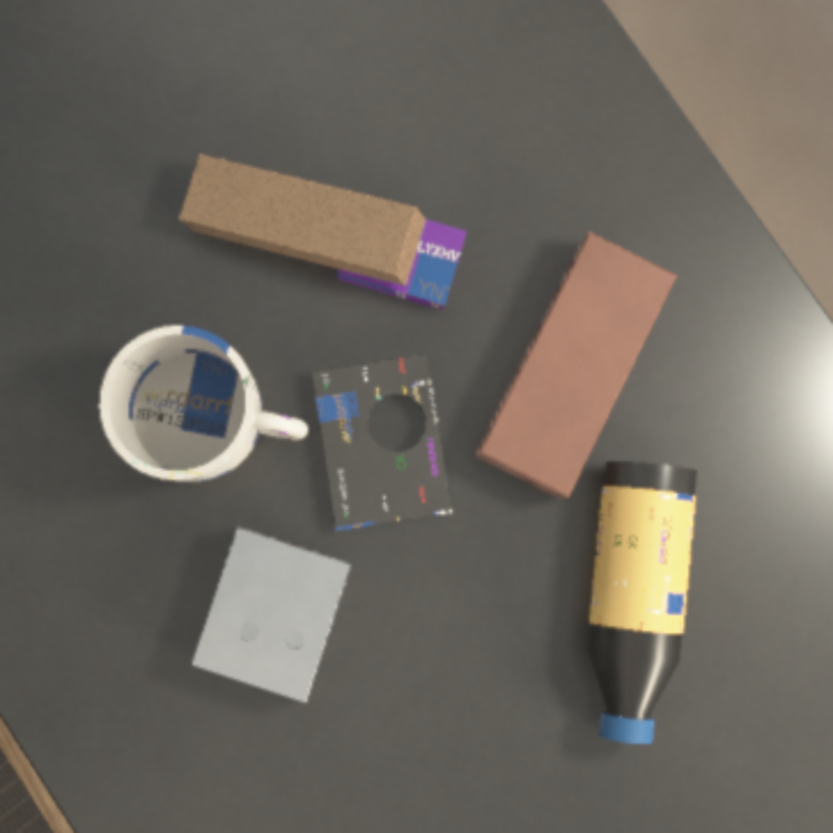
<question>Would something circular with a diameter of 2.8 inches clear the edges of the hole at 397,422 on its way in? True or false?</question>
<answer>False</answer>
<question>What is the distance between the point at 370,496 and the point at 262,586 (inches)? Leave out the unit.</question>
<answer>3.2</answer>
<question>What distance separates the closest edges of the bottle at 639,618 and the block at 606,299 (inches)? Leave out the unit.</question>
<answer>0.5</answer>
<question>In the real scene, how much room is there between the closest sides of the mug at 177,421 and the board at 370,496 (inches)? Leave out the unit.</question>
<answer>0.6</answer>
